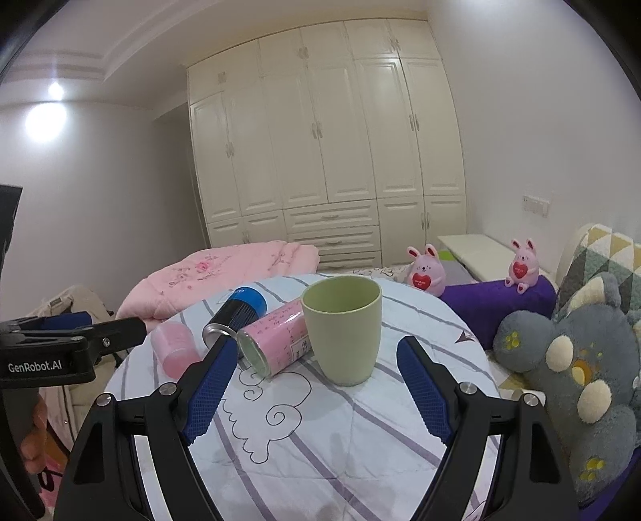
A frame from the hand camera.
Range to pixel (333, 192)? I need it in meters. approximately 1.915 m
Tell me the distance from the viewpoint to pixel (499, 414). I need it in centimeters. approximately 5.3 cm
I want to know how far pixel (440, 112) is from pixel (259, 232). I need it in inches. approximately 74.2 in
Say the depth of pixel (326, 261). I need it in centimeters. approximately 213.2 cm
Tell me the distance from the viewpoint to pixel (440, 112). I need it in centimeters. approximately 149.3 cm
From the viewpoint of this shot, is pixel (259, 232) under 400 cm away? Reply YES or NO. YES
